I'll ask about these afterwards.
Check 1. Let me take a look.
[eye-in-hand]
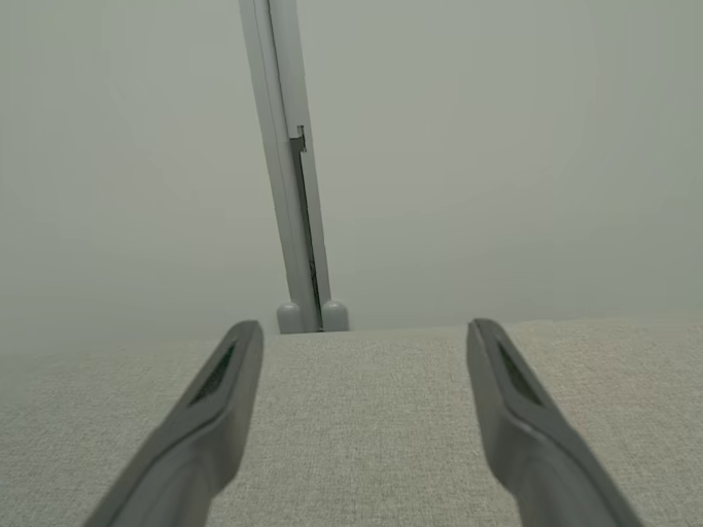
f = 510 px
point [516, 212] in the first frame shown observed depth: 72.6 cm
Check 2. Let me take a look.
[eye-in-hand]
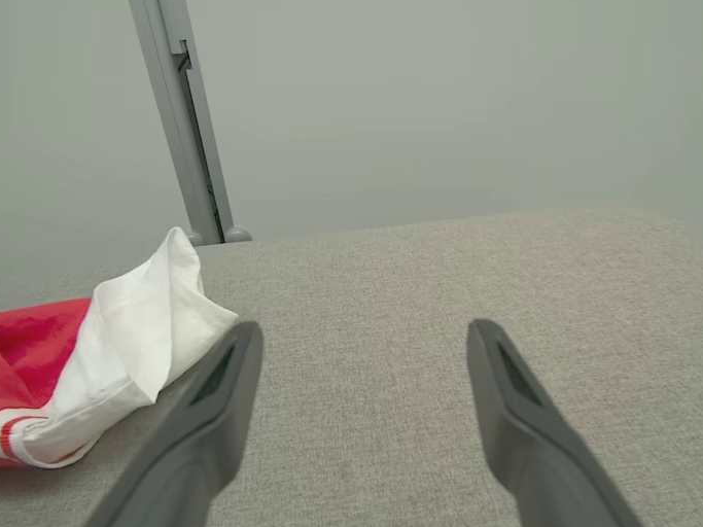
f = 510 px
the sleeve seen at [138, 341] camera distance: 24.5 cm
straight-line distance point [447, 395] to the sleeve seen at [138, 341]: 15.2 cm
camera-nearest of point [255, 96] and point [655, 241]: point [655, 241]
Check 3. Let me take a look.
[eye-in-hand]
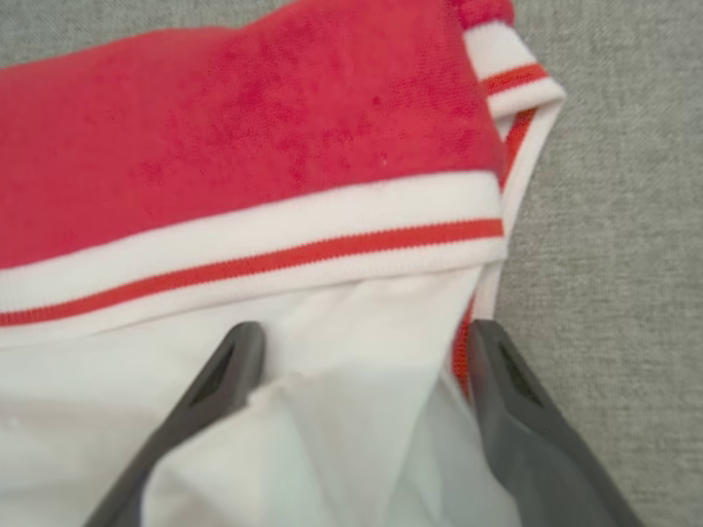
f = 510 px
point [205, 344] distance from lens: 10.0 cm
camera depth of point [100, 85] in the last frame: 10.8 cm
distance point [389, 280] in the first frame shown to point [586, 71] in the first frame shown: 39.0 cm
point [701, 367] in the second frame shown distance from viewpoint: 26.6 cm
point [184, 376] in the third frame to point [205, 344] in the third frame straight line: 0.7 cm
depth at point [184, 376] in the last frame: 9.9 cm
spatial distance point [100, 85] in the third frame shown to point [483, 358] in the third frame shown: 9.6 cm
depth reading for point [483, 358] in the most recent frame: 8.6 cm
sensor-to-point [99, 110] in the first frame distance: 69.5 cm
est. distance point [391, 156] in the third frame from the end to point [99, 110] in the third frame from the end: 40.7 cm
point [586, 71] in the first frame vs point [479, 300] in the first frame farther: point [479, 300] in the first frame
